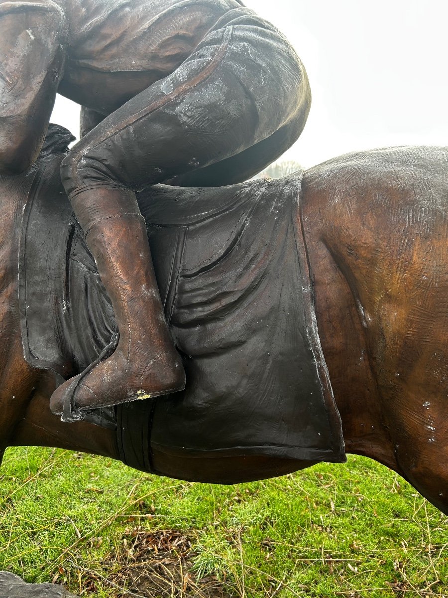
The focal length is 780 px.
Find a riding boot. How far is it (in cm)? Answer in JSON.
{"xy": [131, 310], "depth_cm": 165.2}
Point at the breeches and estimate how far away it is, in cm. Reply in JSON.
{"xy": [203, 115], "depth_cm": 163.8}
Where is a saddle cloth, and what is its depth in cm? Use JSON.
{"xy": [206, 322], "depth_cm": 170.1}
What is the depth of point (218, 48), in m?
1.641
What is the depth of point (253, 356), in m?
1.653
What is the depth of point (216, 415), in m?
1.706
